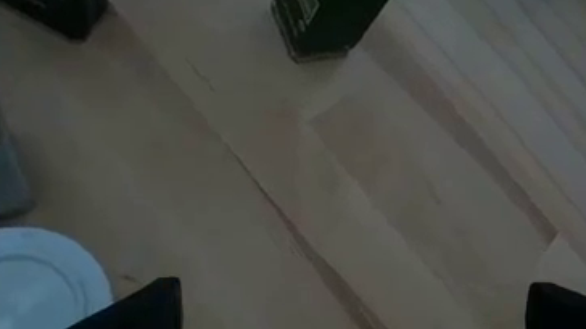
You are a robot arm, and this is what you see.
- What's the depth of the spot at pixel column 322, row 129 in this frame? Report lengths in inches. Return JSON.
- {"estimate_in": 11.8}
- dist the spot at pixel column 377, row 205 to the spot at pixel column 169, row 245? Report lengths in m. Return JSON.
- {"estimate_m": 0.115}
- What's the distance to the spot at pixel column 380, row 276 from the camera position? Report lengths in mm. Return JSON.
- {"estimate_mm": 275}
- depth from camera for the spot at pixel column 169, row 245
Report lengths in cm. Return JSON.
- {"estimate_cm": 24.8}
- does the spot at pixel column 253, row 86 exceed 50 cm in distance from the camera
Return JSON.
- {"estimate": false}
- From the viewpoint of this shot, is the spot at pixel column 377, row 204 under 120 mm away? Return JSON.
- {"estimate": false}
